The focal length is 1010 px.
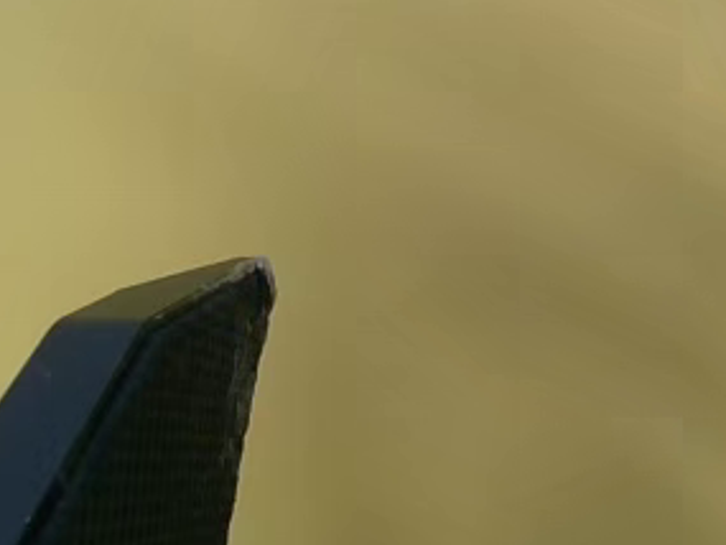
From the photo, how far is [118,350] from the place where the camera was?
0.246 ft

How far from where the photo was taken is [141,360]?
0.075 metres

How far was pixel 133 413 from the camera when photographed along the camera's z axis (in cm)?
7.2

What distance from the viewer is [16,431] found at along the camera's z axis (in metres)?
0.069

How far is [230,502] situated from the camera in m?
0.095

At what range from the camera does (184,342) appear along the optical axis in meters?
0.082

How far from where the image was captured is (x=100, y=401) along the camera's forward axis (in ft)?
0.231
